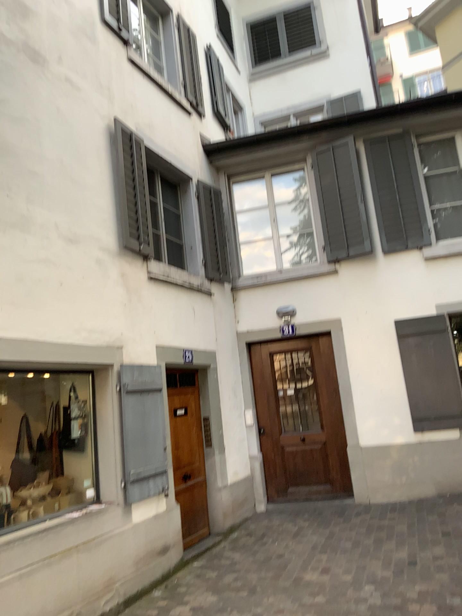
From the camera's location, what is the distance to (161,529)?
4852 millimetres

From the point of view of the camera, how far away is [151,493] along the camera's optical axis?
188 inches

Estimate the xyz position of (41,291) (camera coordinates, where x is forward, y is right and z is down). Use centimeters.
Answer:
(398, -148, -12)

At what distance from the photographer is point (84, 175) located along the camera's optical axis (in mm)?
4754

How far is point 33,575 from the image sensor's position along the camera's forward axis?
3.45 m

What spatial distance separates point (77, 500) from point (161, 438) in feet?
3.14

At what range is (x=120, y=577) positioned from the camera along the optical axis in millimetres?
4246

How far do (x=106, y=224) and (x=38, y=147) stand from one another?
37.1 inches

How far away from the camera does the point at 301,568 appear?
14.6 feet

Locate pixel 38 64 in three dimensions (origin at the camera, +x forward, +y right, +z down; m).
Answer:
(4.37, -1.65, -2.05)

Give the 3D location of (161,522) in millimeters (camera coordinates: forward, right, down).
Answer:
(4859, -669, 2042)

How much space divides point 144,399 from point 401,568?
2594 millimetres

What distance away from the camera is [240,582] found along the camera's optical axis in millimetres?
4309

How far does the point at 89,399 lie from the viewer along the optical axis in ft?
15.2

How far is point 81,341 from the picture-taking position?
4289mm
